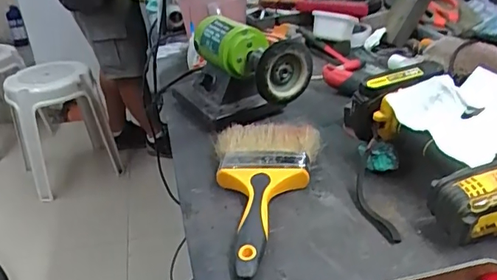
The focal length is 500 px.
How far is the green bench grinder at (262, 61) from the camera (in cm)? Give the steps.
Opposite edges: (193, 42), (311, 75)
True size parallel to the image plane ~ 16.2 cm
Size in pixels = sqrt((311 - 193)**2 + (75 - 42)**2) = 123 px
Distance from the camera = focal length * true size / size in pixels = 500 * 16.2 / 123 = 65.9 cm
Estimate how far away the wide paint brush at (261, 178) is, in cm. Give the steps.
Opposite edges: (249, 124), (249, 278)
True size parallel to the image plane ~ 15.7 cm
Size in pixels = 278 - 124 = 154 px
Distance from the camera = focal length * true size / size in pixels = 500 * 15.7 / 154 = 51.0 cm
